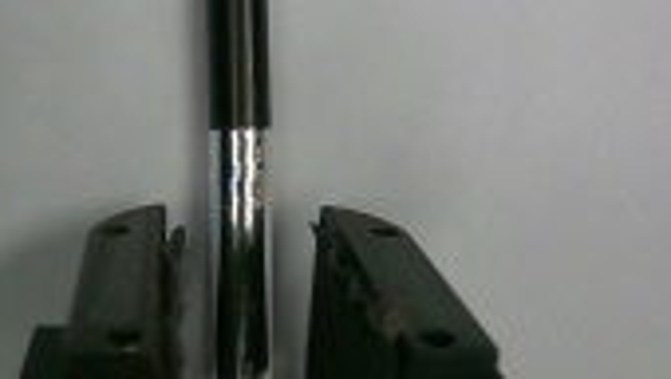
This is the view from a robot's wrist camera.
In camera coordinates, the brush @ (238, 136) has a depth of 109 millimeters.
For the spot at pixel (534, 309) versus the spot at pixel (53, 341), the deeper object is the spot at pixel (534, 309).
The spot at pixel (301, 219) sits 113 millimeters from the camera.
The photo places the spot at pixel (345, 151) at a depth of 114 millimeters.
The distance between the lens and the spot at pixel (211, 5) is 107 millimeters.
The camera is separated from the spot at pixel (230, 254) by 108 millimeters.
